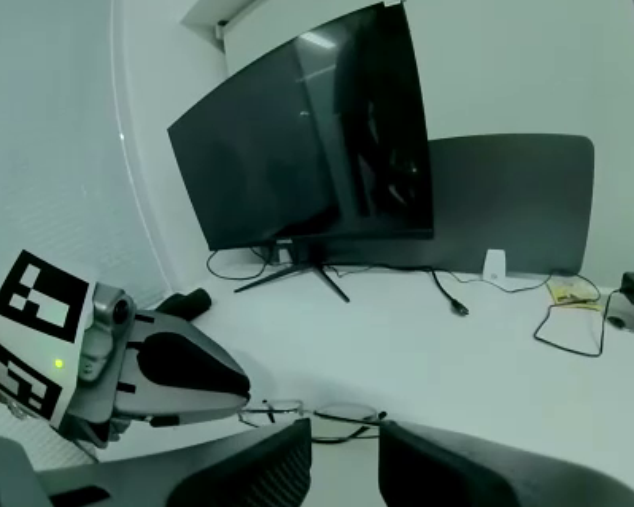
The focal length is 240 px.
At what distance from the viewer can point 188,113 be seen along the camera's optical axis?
546 millimetres

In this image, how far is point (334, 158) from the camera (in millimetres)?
407

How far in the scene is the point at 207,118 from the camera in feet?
1.70

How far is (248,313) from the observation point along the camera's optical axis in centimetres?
47.6

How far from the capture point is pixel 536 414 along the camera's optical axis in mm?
133

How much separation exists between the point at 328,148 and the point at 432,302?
31.2cm

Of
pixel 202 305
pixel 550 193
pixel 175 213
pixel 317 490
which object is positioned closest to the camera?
pixel 317 490

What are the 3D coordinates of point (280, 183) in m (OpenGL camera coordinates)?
(-0.073, 0.140, -0.485)

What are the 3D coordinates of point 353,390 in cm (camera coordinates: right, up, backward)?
(3.8, -14.7, -23.1)

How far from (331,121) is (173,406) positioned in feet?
1.39

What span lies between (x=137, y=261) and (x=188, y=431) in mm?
739

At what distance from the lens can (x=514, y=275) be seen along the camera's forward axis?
1.202ft

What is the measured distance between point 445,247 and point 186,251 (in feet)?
2.83

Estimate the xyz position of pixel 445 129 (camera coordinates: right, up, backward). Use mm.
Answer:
(311, 325, -542)

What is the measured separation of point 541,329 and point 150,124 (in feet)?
3.87

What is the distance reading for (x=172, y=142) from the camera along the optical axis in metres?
0.62

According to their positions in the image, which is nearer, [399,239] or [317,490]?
[317,490]

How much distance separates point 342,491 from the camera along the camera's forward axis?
0.13m

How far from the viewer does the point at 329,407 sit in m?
0.22

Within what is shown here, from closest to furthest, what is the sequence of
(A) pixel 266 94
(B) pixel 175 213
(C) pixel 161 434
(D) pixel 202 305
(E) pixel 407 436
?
1. (E) pixel 407 436
2. (C) pixel 161 434
3. (A) pixel 266 94
4. (D) pixel 202 305
5. (B) pixel 175 213

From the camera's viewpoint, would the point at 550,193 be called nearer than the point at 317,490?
No

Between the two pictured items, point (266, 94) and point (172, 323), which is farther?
point (266, 94)

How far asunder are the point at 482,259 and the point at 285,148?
425mm
